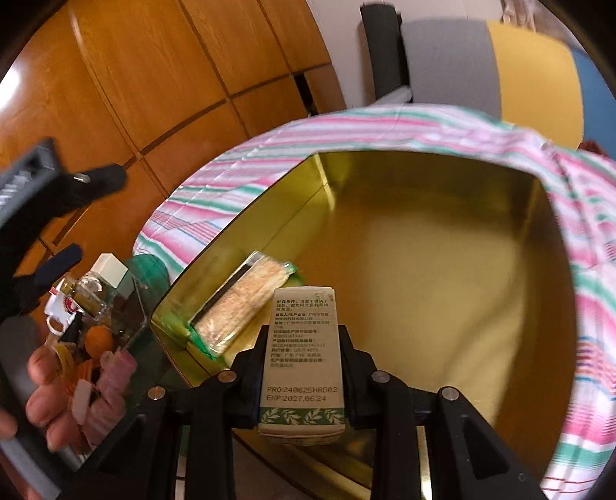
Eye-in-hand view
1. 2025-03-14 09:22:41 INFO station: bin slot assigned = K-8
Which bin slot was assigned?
The assigned bin slot was K-8.
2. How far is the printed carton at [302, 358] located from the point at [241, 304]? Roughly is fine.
The printed carton at [302, 358] and the point at [241, 304] sit about 0.11 m from each other.
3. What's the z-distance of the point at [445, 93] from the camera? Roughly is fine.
The distance between the camera and the point at [445, 93] comes out to 0.58 m.
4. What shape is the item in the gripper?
A rectangular box
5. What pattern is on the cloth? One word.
Stripes
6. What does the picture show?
A black gripper holds a small printed box over a yellowish bin that has a packet inside, with a striped cloth and wooden panels behind.
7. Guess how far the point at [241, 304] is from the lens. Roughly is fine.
The image puts the point at [241, 304] at a depth of 0.19 m.
